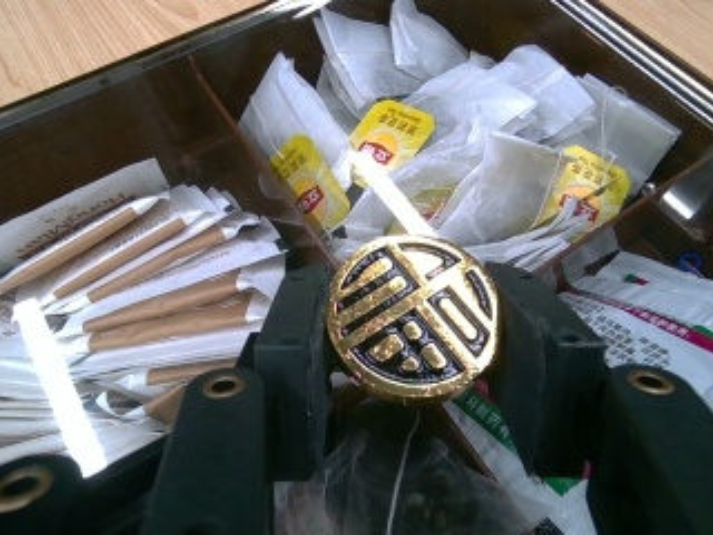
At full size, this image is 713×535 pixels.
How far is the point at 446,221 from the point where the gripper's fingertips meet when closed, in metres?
0.04

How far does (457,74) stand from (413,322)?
11.9 cm

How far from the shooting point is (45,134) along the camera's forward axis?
0.15m

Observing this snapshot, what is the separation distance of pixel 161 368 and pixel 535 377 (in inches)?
3.42

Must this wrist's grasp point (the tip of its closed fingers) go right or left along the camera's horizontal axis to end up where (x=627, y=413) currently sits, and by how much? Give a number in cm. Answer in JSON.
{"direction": "right", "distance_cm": 2.4}

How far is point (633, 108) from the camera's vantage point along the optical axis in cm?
16.0

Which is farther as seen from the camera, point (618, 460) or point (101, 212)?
point (101, 212)

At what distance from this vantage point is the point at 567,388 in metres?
0.07

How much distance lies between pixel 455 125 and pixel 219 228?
81mm

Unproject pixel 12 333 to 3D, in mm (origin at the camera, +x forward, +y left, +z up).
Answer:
(136, 96, -18)

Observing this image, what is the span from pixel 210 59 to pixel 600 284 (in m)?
0.15

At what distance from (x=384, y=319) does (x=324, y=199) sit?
0.08 m

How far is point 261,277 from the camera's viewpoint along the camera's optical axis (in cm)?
14.1

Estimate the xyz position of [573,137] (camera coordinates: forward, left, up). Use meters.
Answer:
(0.161, -0.073, 0.044)

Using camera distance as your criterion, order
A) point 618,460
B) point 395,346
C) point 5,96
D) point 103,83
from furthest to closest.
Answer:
point 5,96 > point 103,83 > point 395,346 > point 618,460

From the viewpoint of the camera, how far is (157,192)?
16.0 centimetres

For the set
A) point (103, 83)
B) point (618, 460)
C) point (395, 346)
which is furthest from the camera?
point (103, 83)

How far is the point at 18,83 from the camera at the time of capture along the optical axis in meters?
0.24

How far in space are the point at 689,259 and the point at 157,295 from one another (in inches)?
7.00

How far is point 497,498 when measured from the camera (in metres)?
0.10

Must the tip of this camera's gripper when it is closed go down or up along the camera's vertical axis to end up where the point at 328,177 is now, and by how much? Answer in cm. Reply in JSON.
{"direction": "up", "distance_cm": 3.5}

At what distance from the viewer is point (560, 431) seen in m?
0.07

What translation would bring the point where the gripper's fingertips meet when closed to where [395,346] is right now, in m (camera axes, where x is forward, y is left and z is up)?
(-0.029, 0.004, -0.007)

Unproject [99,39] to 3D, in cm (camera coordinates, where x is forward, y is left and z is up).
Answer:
(25.2, 13.4, 11.9)

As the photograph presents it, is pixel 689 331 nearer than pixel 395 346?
No

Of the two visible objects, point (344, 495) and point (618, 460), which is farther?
point (344, 495)

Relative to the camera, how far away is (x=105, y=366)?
0.12 meters
